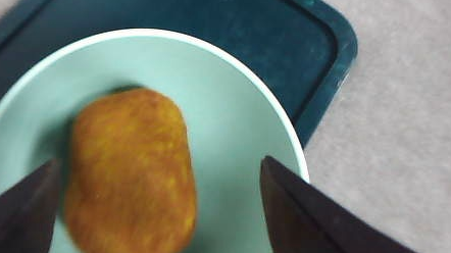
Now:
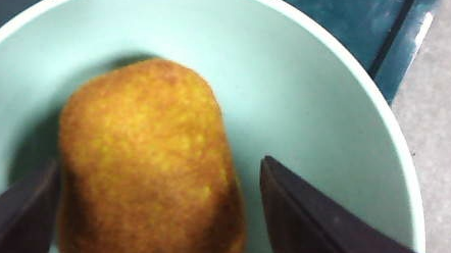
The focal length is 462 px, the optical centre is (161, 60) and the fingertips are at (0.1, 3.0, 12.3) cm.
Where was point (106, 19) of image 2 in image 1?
[112, 59]
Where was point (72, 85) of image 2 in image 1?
[83, 102]
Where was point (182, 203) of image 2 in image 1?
[155, 187]
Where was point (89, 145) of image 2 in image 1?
[94, 144]
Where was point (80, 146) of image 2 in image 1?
[87, 144]
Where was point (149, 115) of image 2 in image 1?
[137, 127]
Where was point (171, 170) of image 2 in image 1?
[149, 165]
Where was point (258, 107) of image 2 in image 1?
[213, 127]
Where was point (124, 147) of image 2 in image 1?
[119, 147]
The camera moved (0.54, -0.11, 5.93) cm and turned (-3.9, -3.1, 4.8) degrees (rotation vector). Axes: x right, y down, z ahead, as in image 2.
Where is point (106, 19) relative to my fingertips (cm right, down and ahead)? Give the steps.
Same point in image 1: (112, 59)
Lens distortion: small
Without the rotation = (112, 59) rotated by (3.9, 3.1, -4.8) degrees = (136, 31)
Shift in x = 136 - 106 = 30 px
Pixels from centre = 136 - 161 = -25 px
Depth = (focal length * move right - pixels from centre * move ahead) / shift = (462 * 0.54 - (-25) * 5.93) / 30 = (249.48 - (-148.25)) / 30 = 397.73 / 30 = 13.3 cm
Right of the camera = (x - centre x) * depth / focal length = (106 - 161) * 13.3 / 462 = -1.6 cm
Down from the camera = (y - centre y) * depth / focal length = (19 - 60) * 13.3 / 462 = -1.2 cm
From the fingertips = (right, down, depth) - fingertips = (-1.6, -1.2, 13.3) - (0.1, 3.0, 12.3) = (-1.7, -4.2, 1.0) cm
Between the fingers? no
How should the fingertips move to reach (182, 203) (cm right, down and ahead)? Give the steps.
Same point in image 1: (155, 187)
Lens distortion: small
Without the rotation = (155, 187) rotated by (3.9, 3.1, -4.8) degrees = (189, 153)
Shift in y = 153 - 203 = -50 px
Pixels from centre = 153 - 60 = 93 px
Depth = (focal length * move down - pixels from centre * move ahead) / shift = (462 * (-0.11) - 93 * 5.93) / (-50) = (-50.82 - 551.49) / (-50) = -602.31 / (-50) = 12.0 cm
Right of the camera = (x - centre x) * depth / focal length = (182 - 161) * 12.0 / 462 = 0.5 cm
Down from the camera = (y - centre y) * depth / focal length = (203 - 60) * 12.0 / 462 = 3.7 cm
From the fingertips = (right, down, depth) - fingertips = (0.5, 3.7, 12.0) - (0.1, 3.0, 12.3) = (0.4, 0.7, -0.3) cm
Between the fingers? yes
